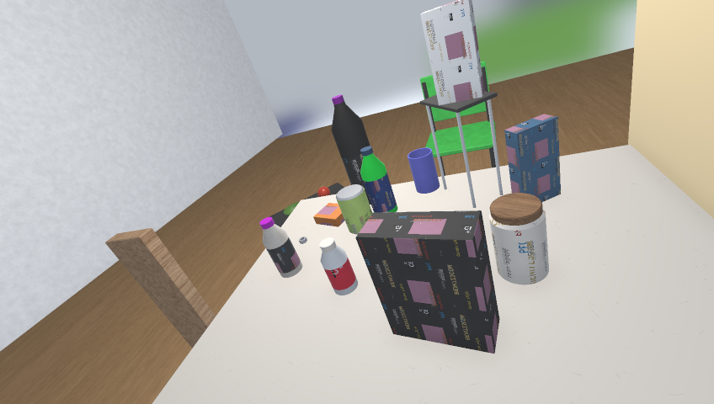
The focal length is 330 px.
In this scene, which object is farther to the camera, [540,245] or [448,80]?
[448,80]

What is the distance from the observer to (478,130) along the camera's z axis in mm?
2174

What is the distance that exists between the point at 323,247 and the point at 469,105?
1.336 feet

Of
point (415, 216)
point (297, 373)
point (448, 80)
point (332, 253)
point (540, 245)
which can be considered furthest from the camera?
point (448, 80)

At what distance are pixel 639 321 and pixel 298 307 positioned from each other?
557mm

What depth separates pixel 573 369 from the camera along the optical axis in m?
0.421

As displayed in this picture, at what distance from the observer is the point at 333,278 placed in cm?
65.2

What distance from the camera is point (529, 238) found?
0.503m

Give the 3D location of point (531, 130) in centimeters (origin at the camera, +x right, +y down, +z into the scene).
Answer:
(34.2, -14.1, 64.9)

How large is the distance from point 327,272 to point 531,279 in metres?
0.361

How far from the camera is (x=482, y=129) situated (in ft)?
7.155

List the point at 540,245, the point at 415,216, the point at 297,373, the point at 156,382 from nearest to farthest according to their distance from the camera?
the point at 415,216, the point at 540,245, the point at 297,373, the point at 156,382

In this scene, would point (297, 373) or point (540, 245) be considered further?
point (297, 373)

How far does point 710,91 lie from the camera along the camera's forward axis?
0.513m

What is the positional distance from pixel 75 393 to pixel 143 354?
0.386 metres

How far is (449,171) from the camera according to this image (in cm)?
282.6

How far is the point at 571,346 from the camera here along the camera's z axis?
447 mm

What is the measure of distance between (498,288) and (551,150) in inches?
12.50

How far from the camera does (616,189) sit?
68.7cm

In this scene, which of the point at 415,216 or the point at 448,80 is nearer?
the point at 415,216

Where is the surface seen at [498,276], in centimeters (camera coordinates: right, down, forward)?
(25.0, 13.2, 58.9)

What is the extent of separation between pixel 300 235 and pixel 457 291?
588mm

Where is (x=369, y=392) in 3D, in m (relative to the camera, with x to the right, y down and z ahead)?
(0.018, 0.276, 0.480)
